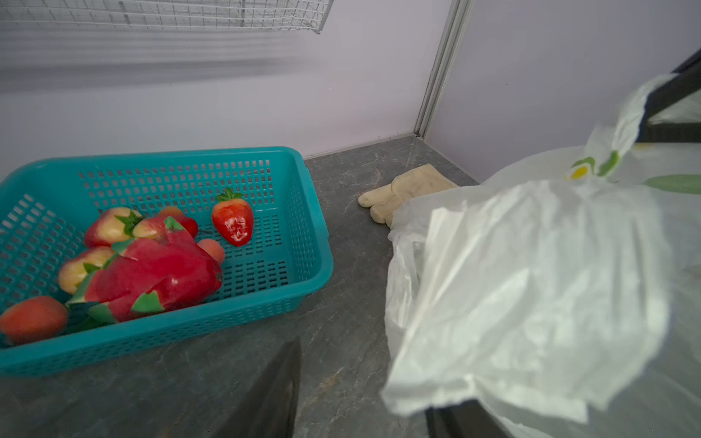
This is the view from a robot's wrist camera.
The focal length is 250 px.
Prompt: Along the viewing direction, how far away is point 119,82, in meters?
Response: 0.361 m.

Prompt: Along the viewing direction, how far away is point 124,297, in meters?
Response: 0.244 m.

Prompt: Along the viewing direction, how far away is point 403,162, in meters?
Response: 0.639 m.

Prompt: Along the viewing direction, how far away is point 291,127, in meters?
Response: 0.556 m.

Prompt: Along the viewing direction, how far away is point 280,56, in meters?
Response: 0.463 m.

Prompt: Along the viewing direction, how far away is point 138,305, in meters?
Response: 0.230 m.

